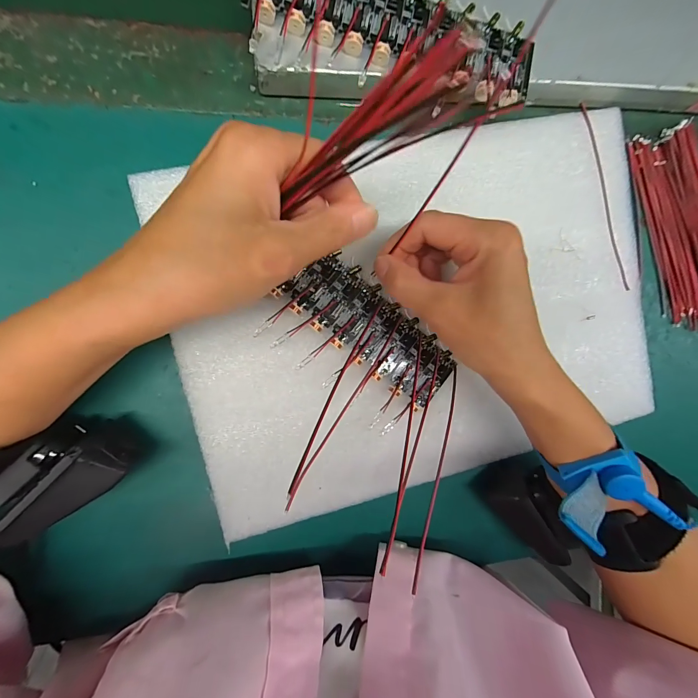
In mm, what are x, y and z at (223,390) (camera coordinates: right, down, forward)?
(-74, 24, 197)

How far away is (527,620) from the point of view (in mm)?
170

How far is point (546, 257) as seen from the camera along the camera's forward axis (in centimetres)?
22.7

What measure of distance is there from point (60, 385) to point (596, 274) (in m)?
0.312

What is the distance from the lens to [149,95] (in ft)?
0.623

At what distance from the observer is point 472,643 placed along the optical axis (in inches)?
6.71

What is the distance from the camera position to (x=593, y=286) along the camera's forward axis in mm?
236

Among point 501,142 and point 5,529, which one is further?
point 501,142

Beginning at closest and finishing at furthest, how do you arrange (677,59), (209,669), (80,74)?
1. (209,669)
2. (80,74)
3. (677,59)

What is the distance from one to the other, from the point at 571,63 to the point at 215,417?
0.534 metres

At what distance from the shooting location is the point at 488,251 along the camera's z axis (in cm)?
14.9

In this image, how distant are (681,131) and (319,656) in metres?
0.406

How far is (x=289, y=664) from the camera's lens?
0.159 metres

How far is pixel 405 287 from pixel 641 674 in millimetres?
220

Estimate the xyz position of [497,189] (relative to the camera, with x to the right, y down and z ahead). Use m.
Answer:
(0.096, -0.103, 0.217)

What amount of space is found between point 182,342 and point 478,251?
0.534ft

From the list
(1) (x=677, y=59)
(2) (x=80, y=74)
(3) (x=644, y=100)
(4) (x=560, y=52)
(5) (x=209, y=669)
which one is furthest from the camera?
(4) (x=560, y=52)

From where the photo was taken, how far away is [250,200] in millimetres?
119

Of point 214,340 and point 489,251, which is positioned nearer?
point 489,251

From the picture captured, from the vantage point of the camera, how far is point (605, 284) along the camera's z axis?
0.236 m

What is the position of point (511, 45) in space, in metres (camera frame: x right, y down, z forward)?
(0.097, -0.180, 0.199)

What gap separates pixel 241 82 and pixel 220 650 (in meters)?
0.298
